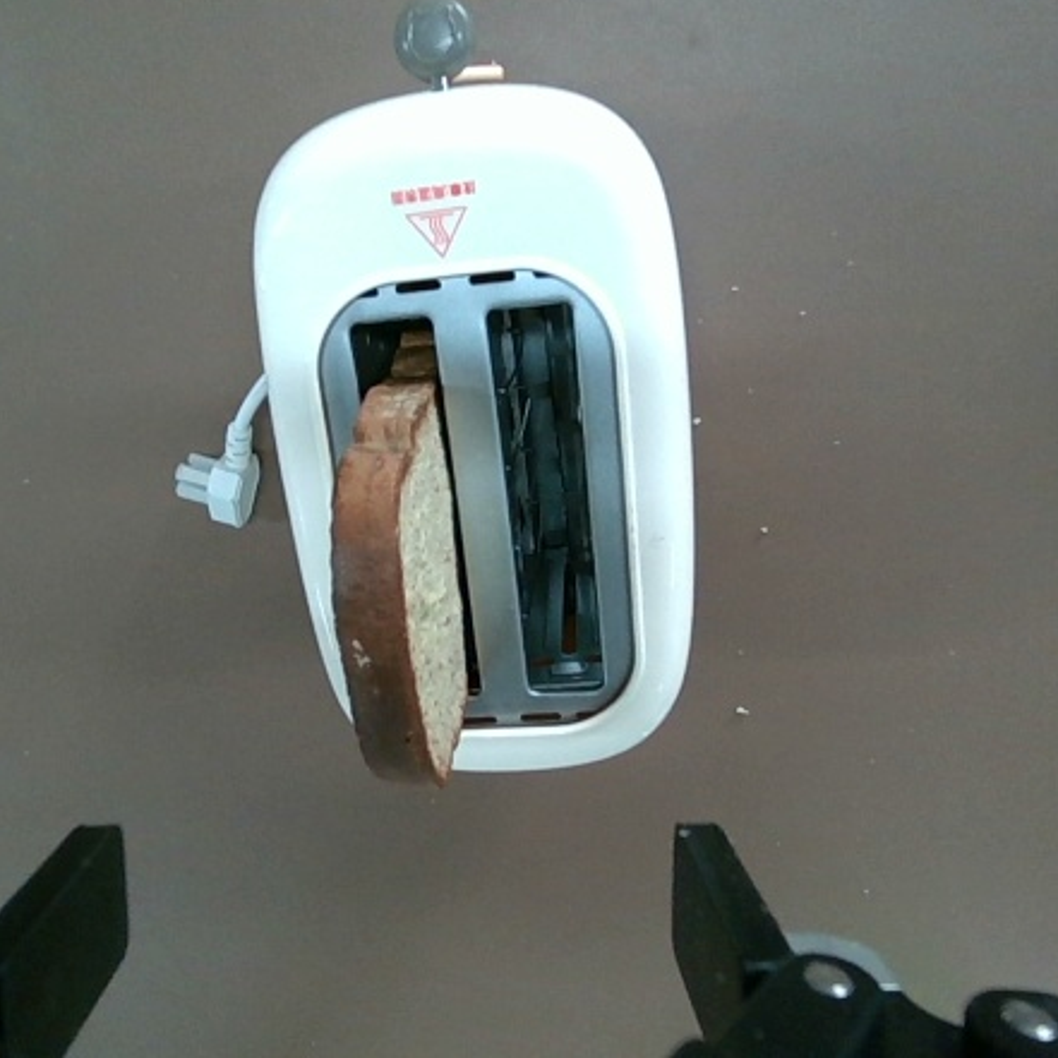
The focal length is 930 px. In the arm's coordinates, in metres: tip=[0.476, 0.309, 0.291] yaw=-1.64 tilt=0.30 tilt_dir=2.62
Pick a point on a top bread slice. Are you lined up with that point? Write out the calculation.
Top bread slice: at (397, 600)
Spot straight below the gripper: (488, 529)
Offset right in the image ≈ -0.014 m
Offset up in the image ≈ 0.012 m, ignoring height (the point only appears below the landing spot because of the viewpoint)
Image right, in the arm's axes = (cos(yaw), sin(yaw)) = (cos(-1.64), sin(-1.64)) = (-0.069, -0.998)
Image up, in the arm's axes = (-sin(yaw), cos(yaw)) = (0.998, -0.069)
Move = offset right · image right + offset up · image up = -0.014 · (-0.069, -0.998) + 0.012 · (0.998, -0.069) = (0.013, 0.013) m
Goal = tip + move = (0.476, 0.309) + (0.013, 0.013) = (0.489, 0.322) m
Length of the move = √(0.013² + 0.013²) = 0.018 m
Lined up (within 0.02 m)? 0.018 < 0.02, so yes
